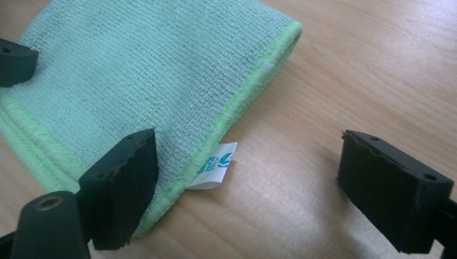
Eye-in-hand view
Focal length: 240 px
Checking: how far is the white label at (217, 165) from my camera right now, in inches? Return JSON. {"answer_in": 3.5}
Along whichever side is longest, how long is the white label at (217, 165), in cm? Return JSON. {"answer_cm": 2.5}
